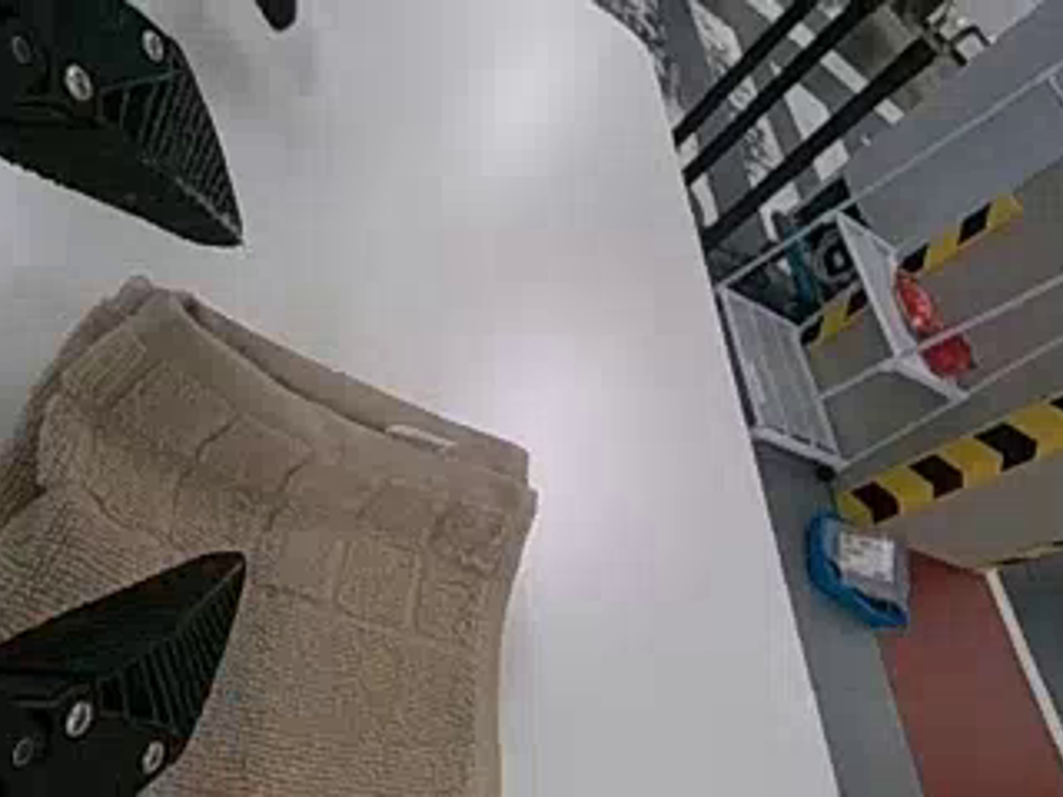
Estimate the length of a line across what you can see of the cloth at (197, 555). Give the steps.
Physical size: about 19.5 cm
Endpoints: (1, 465), (495, 693)
Apparent size = sqrt((495 - 1)^2 + (693 - 465)^2) = 544 px
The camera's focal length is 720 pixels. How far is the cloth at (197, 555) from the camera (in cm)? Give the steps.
Distance = focal length * physical size / apparent size = 720 * 19.5 / 544 = 25.8 cm
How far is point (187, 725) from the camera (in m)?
0.159
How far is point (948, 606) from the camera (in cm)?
234.1
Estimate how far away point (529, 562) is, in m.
0.348
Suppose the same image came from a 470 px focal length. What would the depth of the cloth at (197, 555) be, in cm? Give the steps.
Distance = focal length * physical size / apparent size = 470 * 19.5 / 544 = 16.8 cm
